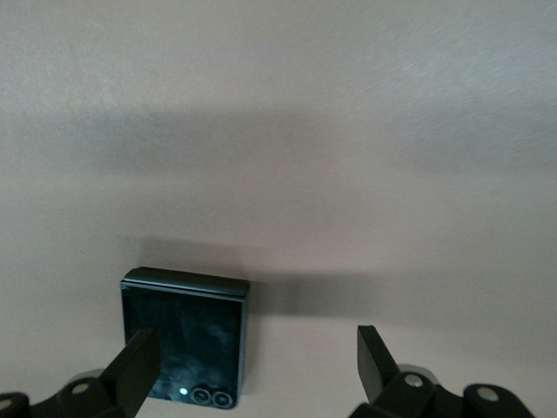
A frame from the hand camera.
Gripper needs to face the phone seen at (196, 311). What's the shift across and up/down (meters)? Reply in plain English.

Move 0.035 m left and 0.003 m up.

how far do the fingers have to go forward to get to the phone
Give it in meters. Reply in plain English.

Close to 0.019 m.

